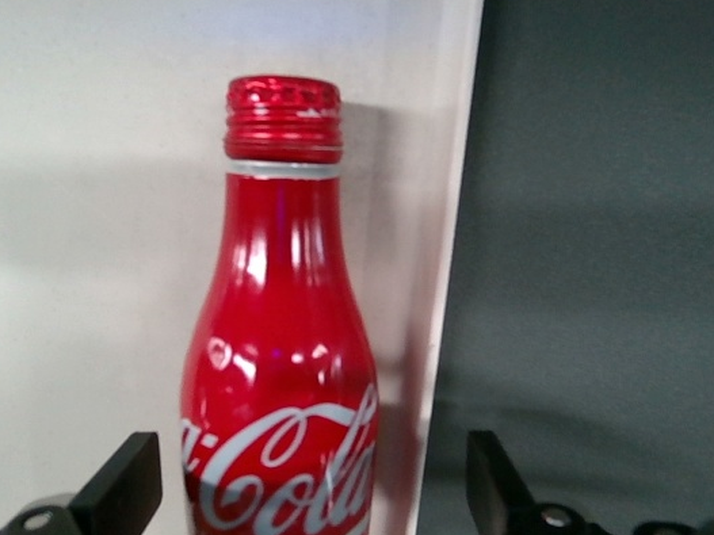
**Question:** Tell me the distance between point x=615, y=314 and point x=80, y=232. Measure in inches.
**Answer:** A string stretched from point x=615, y=314 to point x=80, y=232 would measure 6.9 in.

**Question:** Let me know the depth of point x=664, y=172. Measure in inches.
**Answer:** From the lens, point x=664, y=172 is about 6.2 in away.

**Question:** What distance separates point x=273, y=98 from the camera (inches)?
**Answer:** The estimated depth of point x=273, y=98 from the camera is 4.6 in.

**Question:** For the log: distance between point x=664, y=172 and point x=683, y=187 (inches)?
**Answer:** From point x=664, y=172 to point x=683, y=187 it is 0.3 in.

